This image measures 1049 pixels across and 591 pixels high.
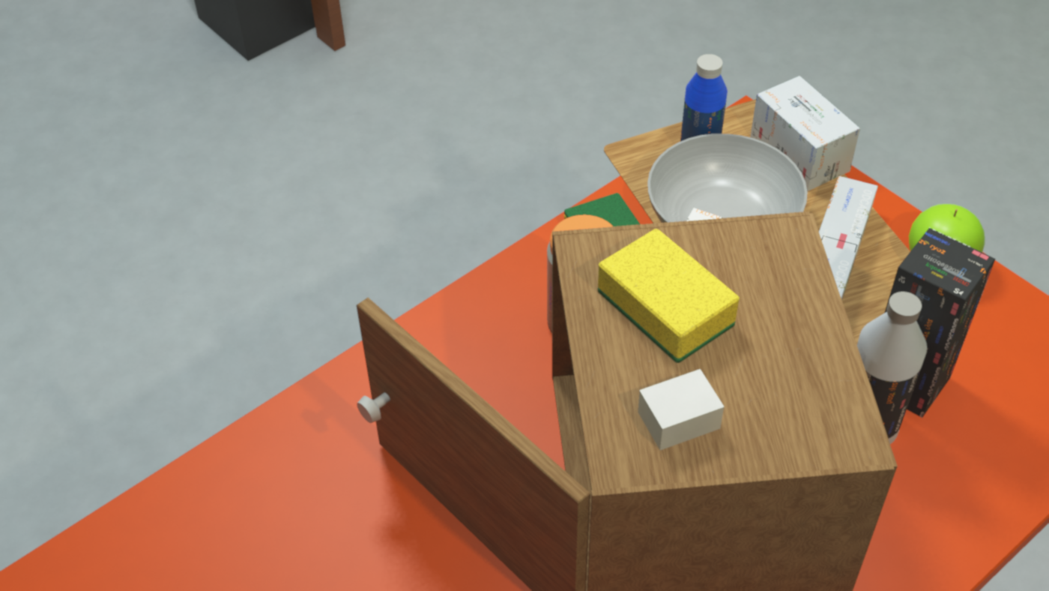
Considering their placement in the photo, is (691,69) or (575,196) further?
(691,69)

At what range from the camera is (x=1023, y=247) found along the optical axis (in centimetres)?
284.0

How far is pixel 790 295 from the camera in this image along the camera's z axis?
3.987 ft

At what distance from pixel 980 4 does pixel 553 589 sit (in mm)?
2663

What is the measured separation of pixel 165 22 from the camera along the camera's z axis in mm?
3393

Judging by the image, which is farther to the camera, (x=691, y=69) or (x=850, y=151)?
(x=691, y=69)

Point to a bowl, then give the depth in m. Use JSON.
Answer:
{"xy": [724, 179], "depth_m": 1.626}

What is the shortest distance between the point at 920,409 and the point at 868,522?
28.2 centimetres

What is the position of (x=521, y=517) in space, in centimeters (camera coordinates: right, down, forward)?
(-0.2, 19.9, 118.5)

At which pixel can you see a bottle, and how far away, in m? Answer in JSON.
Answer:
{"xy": [893, 358], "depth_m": 1.271}

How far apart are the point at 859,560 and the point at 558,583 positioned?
0.902 feet

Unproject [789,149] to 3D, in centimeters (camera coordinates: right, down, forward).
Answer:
(32.6, -17.9, 162.3)

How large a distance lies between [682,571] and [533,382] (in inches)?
12.83

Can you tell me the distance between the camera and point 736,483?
3.551ft

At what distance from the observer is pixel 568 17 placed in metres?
3.384

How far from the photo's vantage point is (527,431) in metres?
1.398

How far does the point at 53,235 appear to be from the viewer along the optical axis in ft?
9.511

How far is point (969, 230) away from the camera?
1480 millimetres

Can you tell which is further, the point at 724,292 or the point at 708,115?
the point at 708,115
